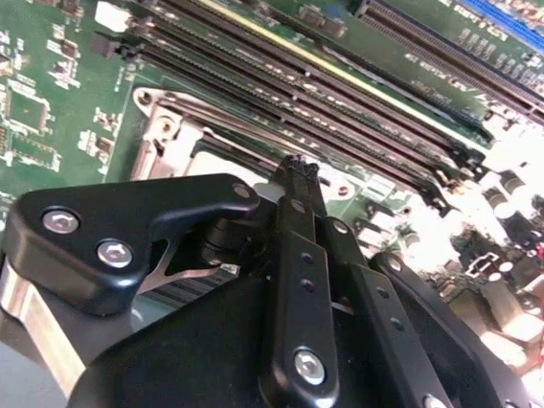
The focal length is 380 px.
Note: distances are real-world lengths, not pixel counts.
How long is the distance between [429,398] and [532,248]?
12.9 centimetres

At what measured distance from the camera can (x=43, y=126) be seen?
16.3cm

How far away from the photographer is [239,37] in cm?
13.5

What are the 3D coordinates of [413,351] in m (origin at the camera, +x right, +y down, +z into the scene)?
(0.029, 0.030, 0.077)

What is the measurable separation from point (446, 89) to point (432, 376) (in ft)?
0.370

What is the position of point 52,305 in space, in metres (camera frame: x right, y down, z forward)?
(-0.040, 0.018, 0.067)

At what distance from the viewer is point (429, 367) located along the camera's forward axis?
75mm

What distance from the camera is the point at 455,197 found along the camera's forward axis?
0.154m

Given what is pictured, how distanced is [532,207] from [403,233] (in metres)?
0.057

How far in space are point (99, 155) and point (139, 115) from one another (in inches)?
1.16

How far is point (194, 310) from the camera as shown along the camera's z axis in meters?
0.072

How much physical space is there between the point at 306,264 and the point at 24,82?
0.466ft

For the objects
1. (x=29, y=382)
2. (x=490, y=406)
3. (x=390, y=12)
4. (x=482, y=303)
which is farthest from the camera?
(x=482, y=303)

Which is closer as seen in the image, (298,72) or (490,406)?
(490,406)

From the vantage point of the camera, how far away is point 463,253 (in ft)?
0.609

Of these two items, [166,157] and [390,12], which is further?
[166,157]

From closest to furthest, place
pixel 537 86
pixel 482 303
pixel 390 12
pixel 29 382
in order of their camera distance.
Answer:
pixel 390 12, pixel 537 86, pixel 29 382, pixel 482 303

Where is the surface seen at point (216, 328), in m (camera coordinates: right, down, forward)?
(-0.010, 0.023, 0.070)

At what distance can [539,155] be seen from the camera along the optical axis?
160 millimetres

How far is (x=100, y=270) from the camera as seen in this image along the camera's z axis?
0.067 m

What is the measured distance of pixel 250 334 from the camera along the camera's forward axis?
0.072 meters

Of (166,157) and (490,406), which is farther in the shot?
(166,157)

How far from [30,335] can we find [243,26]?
0.114m
